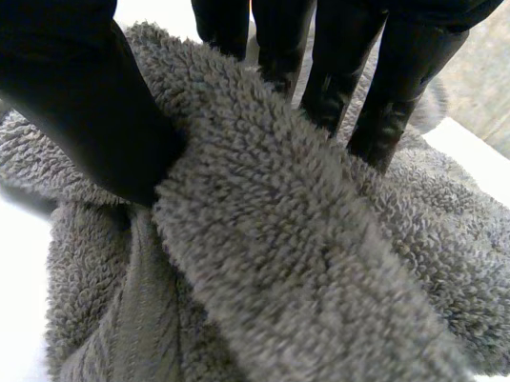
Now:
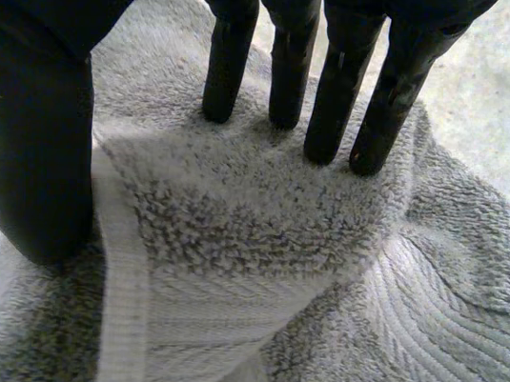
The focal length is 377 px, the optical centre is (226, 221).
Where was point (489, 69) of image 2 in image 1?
out of view
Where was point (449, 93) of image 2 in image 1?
out of view
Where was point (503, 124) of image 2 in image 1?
out of view
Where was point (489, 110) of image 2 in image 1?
out of view
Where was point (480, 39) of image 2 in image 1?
out of view
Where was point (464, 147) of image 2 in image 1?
out of view
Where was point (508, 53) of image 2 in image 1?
out of view
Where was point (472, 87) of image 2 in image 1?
out of view
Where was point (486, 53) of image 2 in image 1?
out of view
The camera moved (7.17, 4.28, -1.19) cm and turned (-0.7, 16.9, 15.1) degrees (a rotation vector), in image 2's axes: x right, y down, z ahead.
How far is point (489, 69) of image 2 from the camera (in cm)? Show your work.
In image 1: out of view, so can't triangulate
Depth by eye ≈ 59.0 cm
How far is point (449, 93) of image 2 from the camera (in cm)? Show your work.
In image 1: out of view, so can't triangulate
Depth by eye ≈ 62.6 cm
